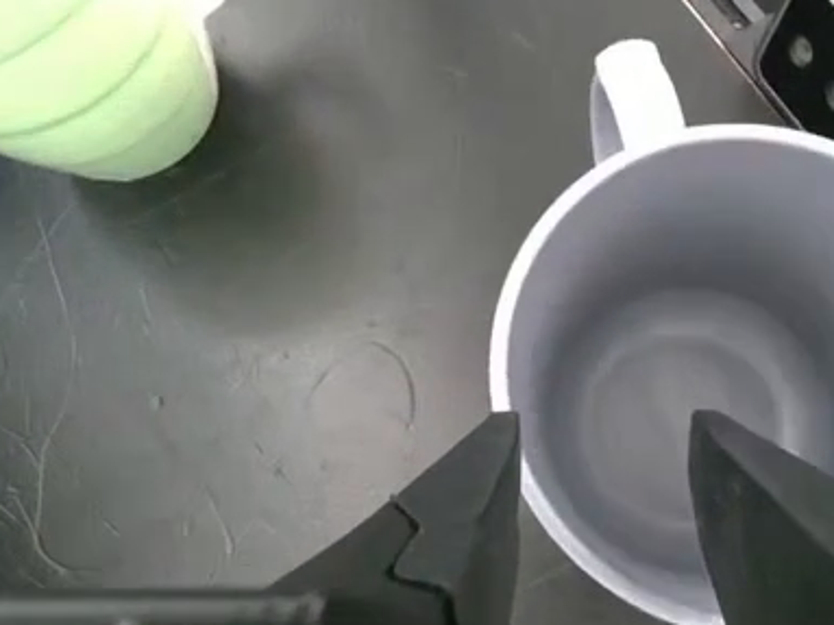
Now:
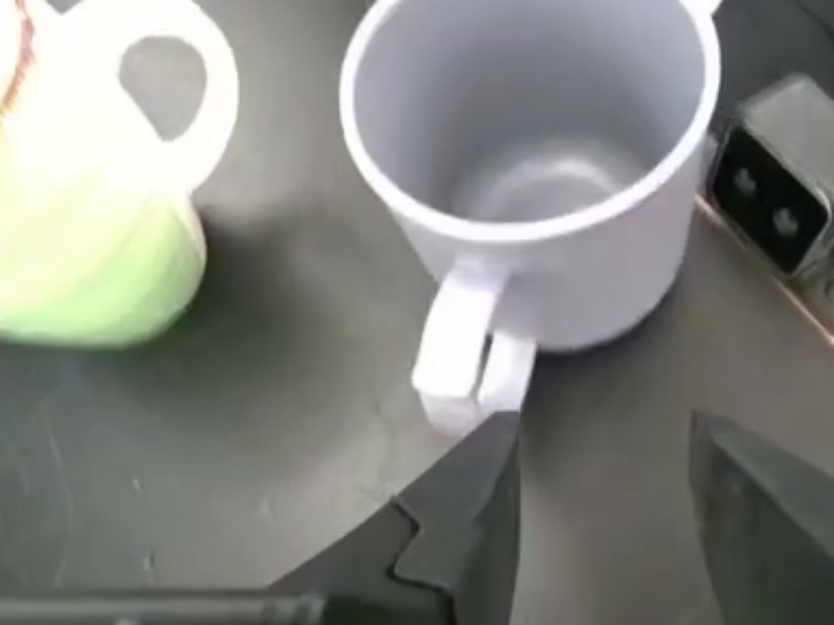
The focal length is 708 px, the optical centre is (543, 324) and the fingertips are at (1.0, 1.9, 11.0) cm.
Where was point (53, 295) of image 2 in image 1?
[53, 109]
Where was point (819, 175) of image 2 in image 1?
out of view
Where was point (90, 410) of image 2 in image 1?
[91, 243]
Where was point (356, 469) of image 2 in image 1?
[369, 331]
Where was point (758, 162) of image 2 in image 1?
[821, 26]
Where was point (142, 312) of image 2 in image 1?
[148, 144]
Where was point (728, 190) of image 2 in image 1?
[779, 63]
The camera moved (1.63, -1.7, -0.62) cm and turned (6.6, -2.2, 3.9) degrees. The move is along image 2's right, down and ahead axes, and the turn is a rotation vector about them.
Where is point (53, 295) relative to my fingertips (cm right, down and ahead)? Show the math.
Same point in image 1: (53, 109)
Lens distortion: small
With the camera's turn undone = (53, 109) rotated by (-6.6, 2.2, -3.9) degrees = (93, 230)
Shift in y = 230 - 295 = -65 px
Pixels from centre = 230 - 324 = -94 px
Depth = (focal length × move down - pixels from centre × move ahead) / shift = (708 × (-1.7) - (-94) × (-0.62)) / (-65) = (-1203.6 - 58.28) / (-65) = -1261.88 / (-65) = 19.4 cm
Right of the camera ≈ -13.6 cm
Down from the camera ≈ -0.8 cm
Offset = (right, down, depth) - fingertips = (-13.6, -0.8, 19.4) - (1.0, 1.9, 11.0) = (-14.6, -2.7, 8.4) cm
Would the fingertips close on that exact spot? no
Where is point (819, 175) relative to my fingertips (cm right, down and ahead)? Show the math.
Same point in image 1: out of view, so can't triangulate
Depth ≈ 18.9 cm
Right of the camera = (x - centre x) × depth / focal length = (819 - 543) × 18.9 / 708 = 7.4 cm
Down from the camera = (y - centre y) × depth / focal length = (175 - 324) × 18.9 / 708 = -4.0 cm
Offset = (right, down, depth) - fingertips = (7.4, -4.0, 18.9) - (1.0, 1.9, 11.0) = (6.4, -5.9, 7.9) cm
Would the fingertips close on that exact spot? no
